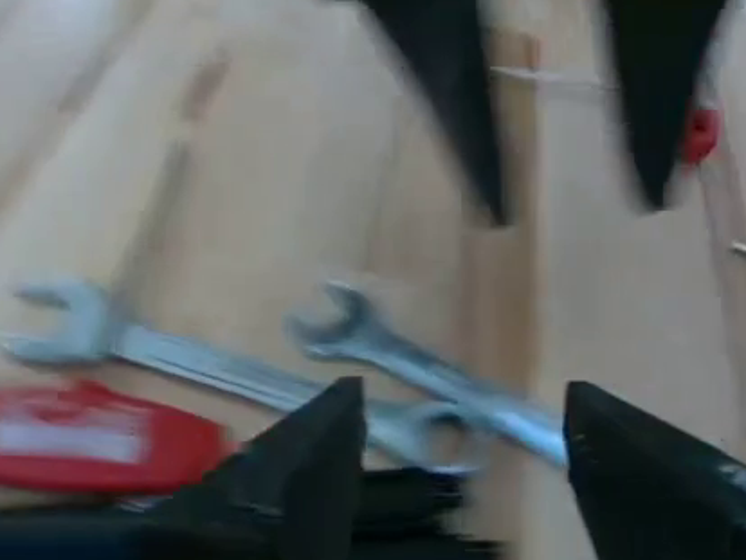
Query: Straight-line distance, gripper fingertips to the wrench @ (98, 334)?
Result: About 114 millimetres
Query: how much do we shift the wrist sideways to center the fingers on the thin metal rod @ (741, 249)
Result: Right: 115 millimetres
Query: Tool tip moves 50 millimetres along its heading. Still short of the thin metal rod @ (741, 249) afterwards?
Result: Yes
